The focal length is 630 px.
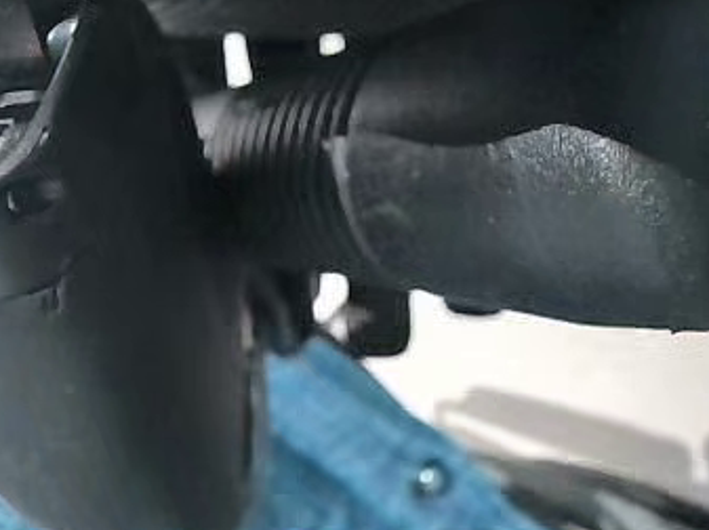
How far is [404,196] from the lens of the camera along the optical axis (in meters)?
0.088

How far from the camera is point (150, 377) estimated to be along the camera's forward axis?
79 millimetres

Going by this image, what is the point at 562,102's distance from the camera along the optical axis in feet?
0.261

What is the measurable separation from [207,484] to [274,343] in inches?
1.22

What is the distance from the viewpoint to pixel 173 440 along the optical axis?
0.084 m

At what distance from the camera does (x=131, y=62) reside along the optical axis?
0.073 meters

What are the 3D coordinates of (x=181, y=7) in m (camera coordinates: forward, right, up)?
(0.092, -0.026, 0.039)

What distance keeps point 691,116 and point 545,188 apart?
0.68 inches

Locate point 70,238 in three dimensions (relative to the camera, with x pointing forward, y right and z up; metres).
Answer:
(0.066, -0.031, 0.003)

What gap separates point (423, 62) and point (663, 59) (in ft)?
0.093

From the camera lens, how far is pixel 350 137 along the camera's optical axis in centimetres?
9.1

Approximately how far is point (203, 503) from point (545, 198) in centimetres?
6.4

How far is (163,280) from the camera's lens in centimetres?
7.8

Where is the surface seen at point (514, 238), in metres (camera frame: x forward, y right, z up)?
(0.085, 0.021, 0.004)

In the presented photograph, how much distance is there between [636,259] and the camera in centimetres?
8.1

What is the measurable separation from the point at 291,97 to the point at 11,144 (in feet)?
0.148

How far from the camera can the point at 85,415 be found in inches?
3.00

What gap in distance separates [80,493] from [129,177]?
0.141 feet
